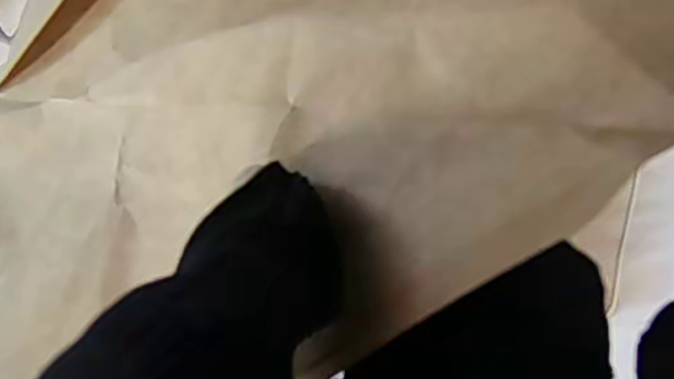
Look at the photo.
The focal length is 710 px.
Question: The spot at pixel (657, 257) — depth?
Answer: 0.402 m.

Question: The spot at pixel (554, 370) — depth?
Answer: 0.101 m.

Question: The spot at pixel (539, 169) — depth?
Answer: 0.110 m.

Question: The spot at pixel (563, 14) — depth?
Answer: 0.114 m.

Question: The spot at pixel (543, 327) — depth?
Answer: 0.104 m.

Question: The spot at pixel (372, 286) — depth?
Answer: 0.117 m.

